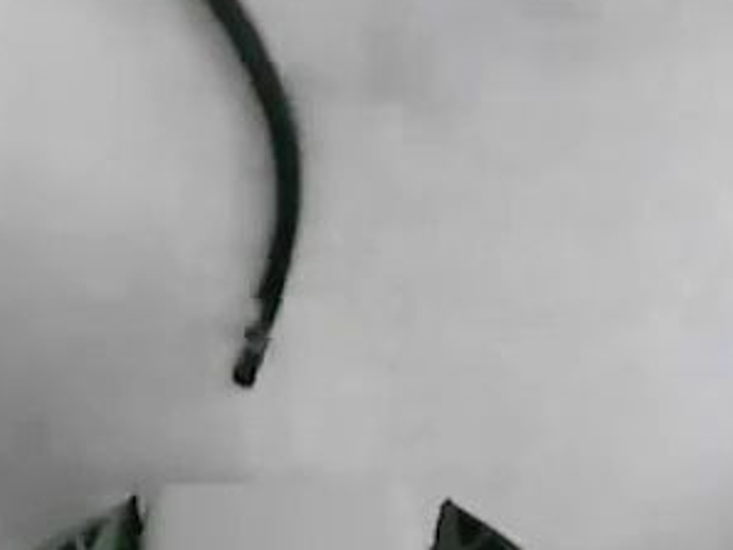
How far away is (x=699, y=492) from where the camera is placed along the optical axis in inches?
6.24

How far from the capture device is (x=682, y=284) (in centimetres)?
13.9

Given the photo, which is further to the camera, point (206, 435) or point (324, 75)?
point (206, 435)

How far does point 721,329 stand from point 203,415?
0.212 feet

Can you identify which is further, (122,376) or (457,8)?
(122,376)

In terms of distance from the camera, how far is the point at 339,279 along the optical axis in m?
0.134

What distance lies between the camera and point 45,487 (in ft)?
0.488

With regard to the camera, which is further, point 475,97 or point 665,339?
point 665,339

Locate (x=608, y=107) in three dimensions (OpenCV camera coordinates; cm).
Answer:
(2.5, -1.8, 12.4)

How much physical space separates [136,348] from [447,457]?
0.146 ft

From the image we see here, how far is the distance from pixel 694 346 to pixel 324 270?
0.047 meters

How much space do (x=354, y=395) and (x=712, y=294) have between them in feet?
0.145

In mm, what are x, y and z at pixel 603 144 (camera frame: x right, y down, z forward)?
(25, -14, 127)

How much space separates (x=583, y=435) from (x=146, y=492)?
0.059 m

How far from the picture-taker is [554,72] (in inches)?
4.78

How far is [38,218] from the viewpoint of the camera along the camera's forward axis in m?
0.125

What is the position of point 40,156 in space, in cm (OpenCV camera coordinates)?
(-3.6, -1.3, 12.1)

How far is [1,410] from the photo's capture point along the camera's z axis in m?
0.141

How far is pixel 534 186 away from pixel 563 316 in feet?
0.063

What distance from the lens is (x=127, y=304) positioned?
13.3 cm

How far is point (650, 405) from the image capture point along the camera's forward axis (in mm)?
149
